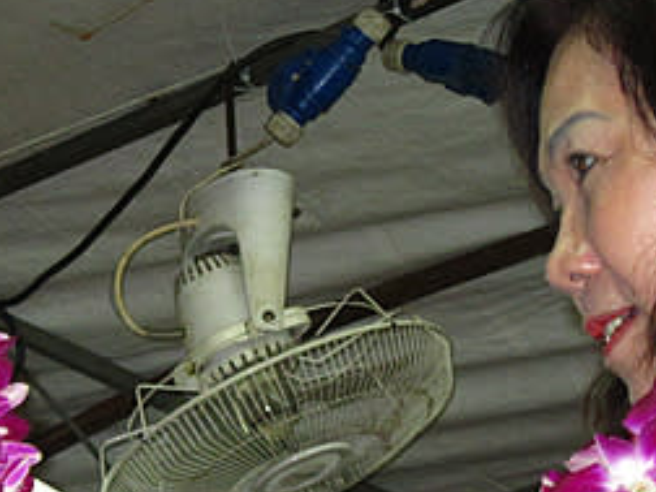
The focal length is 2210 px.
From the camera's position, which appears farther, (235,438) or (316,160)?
(316,160)

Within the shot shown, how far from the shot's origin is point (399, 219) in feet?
18.1

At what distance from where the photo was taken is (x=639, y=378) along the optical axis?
2.16 m

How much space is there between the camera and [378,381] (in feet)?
12.2

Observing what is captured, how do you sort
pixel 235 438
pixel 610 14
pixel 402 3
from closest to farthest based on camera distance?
pixel 610 14, pixel 235 438, pixel 402 3

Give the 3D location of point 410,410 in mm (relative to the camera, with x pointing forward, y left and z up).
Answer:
(3845, -142, -284)

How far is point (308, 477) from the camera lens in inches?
152

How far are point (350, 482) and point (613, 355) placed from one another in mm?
1876

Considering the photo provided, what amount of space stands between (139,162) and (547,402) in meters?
1.74

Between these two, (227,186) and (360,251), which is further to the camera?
(360,251)

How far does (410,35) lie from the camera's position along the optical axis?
15.9 feet

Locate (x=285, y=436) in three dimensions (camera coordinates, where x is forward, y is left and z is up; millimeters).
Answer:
(3678, 71, -316)

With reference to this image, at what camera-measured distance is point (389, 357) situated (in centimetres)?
367

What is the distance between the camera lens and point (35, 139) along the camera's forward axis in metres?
5.06

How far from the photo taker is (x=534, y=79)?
98.0 inches

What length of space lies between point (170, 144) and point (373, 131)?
471mm

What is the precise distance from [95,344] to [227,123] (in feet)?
4.74

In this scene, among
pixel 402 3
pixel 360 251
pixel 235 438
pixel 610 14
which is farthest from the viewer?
pixel 360 251

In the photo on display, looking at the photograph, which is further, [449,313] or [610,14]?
[449,313]

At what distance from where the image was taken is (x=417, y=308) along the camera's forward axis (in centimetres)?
595

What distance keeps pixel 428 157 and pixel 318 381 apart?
5.40 feet

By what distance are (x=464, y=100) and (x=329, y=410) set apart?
1.42m

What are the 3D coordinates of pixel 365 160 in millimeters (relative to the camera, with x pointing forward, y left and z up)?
(5170, -87, 200)
